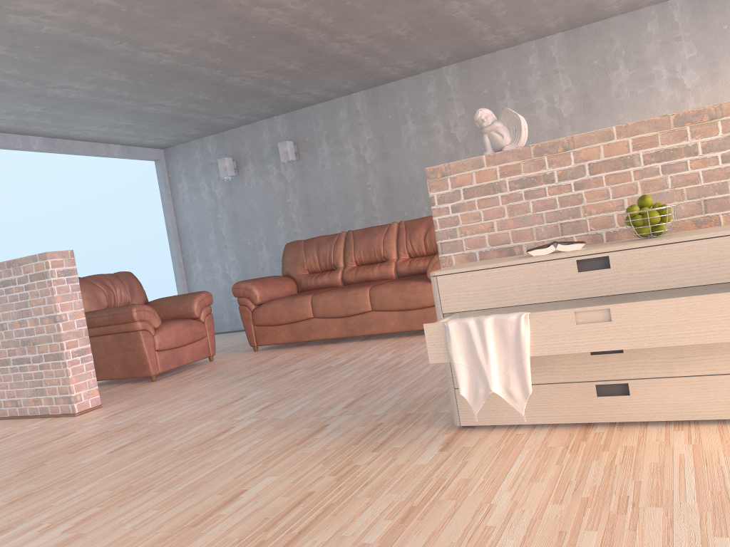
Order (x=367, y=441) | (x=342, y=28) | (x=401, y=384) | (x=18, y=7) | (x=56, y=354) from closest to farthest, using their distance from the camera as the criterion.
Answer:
(x=367, y=441) < (x=401, y=384) < (x=18, y=7) < (x=56, y=354) < (x=342, y=28)

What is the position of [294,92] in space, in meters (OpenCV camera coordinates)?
(-0.73, -1.86, 6.52)

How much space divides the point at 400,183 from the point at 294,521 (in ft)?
17.4

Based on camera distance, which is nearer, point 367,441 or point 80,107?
point 367,441

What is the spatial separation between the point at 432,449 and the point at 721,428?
0.93 meters

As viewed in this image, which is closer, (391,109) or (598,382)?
(598,382)

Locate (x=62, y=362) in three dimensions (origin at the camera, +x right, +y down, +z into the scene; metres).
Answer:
(-1.92, 0.56, 4.01)

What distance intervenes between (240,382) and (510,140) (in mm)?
2484

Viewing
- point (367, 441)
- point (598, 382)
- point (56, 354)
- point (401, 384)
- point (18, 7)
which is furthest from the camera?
point (56, 354)

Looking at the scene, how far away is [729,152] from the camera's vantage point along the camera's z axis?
2317 mm

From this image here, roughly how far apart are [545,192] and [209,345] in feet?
12.2

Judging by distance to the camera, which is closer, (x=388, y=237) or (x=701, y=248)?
(x=701, y=248)

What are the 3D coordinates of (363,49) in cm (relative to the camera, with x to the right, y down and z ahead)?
(-1, -195, 549)

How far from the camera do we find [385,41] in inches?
212

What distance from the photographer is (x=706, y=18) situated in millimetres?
5427

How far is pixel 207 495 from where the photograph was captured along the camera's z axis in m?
2.15

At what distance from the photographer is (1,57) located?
172 inches

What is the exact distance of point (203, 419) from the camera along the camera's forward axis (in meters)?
3.33

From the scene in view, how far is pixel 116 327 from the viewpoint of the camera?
193 inches

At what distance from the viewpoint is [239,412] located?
336 centimetres

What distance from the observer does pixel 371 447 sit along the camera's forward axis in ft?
7.80

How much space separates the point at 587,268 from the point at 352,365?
7.48 feet

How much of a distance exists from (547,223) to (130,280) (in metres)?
4.24
